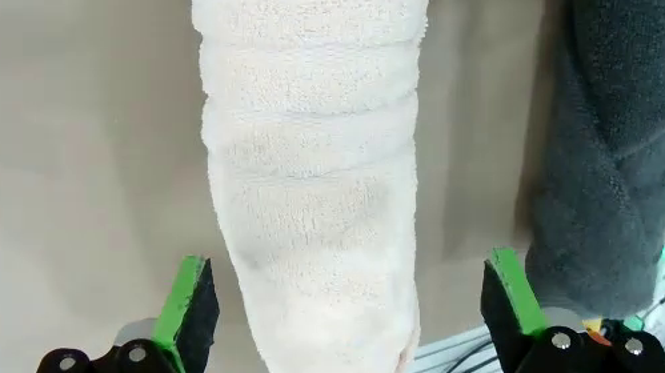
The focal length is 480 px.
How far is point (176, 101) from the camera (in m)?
0.185
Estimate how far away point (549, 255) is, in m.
0.230
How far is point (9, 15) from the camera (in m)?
0.152
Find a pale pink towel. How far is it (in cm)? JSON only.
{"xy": [311, 136], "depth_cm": 14.1}
